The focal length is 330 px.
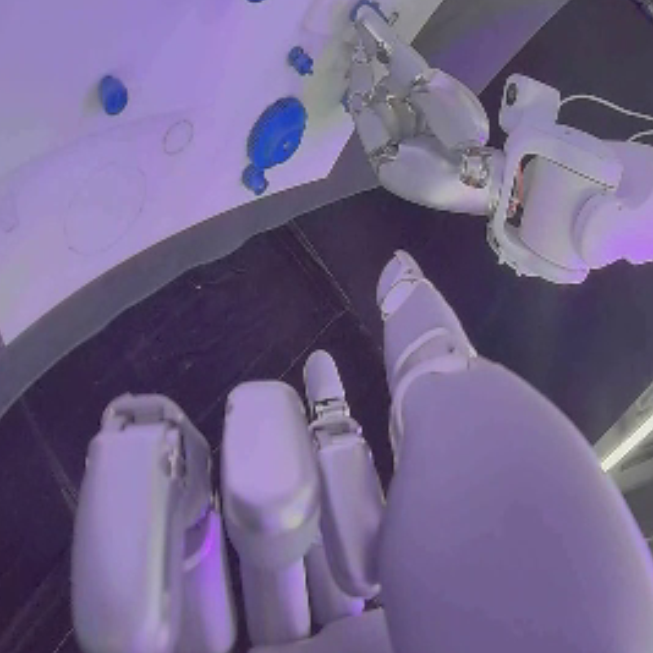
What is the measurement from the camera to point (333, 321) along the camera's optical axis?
1.049m

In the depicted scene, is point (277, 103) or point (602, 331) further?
point (602, 331)

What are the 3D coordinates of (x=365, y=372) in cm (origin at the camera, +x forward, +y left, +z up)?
(104.5, -12.5, -11.8)

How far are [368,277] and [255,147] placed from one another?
31.35 inches

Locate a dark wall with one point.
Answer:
(578, 25)

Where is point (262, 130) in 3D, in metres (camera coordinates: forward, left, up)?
(0.273, 0.059, 0.133)

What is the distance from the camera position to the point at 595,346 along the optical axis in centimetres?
88.1

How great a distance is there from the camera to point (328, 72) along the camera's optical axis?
288 mm

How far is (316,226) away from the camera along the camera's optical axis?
105.6cm

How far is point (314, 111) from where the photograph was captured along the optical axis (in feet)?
1.064

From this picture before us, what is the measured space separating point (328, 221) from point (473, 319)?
1.731 ft

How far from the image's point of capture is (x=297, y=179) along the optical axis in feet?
1.346

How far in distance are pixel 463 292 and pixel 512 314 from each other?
177 millimetres

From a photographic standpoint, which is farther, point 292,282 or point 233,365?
point 292,282

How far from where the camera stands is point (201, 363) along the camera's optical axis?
78.7cm

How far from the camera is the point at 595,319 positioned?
868 millimetres

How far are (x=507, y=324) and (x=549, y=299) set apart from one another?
0.523 ft

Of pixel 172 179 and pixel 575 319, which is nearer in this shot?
pixel 172 179
